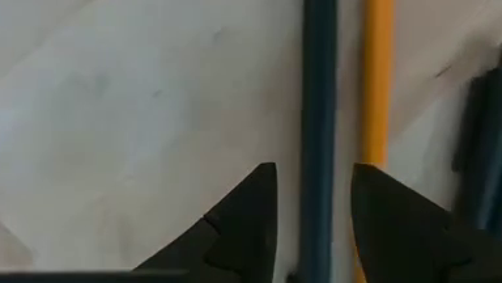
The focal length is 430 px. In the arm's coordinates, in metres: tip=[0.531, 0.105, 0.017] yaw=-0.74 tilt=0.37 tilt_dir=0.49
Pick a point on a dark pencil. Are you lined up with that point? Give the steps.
Dark pencil: at (319, 102)
Spot straight below the gripper: (312, 177)
Error right in the image ≈ 0.002 m
Error up in the image ≈ 0.020 m
Image right, in the arm's axes = (cos(yaw), sin(yaw)) = (cos(-0.74), sin(-0.74)) = (0.738, -0.674)
Image up, in the arm's axes = (-sin(yaw), cos(yaw)) = (0.674, 0.738)
Move = error right × image right + error up × image up = 0.002 × (0.738, -0.674) + 0.020 × (0.674, 0.738) = (0.015, 0.013) m
New position = tip + move = (0.531, 0.105) + (0.015, 0.013) = (0.546, 0.118) m
Distance to move = √(0.015² + 0.013²) = 0.01985 m
Lined up (within 0.02 m)? 0.01985 < 0.02, so yes
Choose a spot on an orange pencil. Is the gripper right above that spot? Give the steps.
Orange pencil: at (378, 50)
Spot straight below the gripper: (312, 177)
Error right in the image ≈ 0.019 m
Error up in the image ≈ 0.037 m
Image right, in the arm's axes = (cos(yaw), sin(yaw)) = (cos(-0.74), sin(-0.74)) = (0.738, -0.674)
Image up, in the arm's axes = (-sin(yaw), cos(yaw)) = (0.674, 0.738)
Move = error right × image right + error up × image up = 0.019 × (0.738, -0.674) + 0.037 × (0.674, 0.738) = (0.039, 0.014) m
New position = tip + move = (0.531, 0.105) + (0.039, 0.014) = (0.570, 0.119) m
Distance to move = √(0.039² + 0.014²) = 0.041 m
Lined up (within 0.02 m)? 0.041 ≥ 0.02, so no
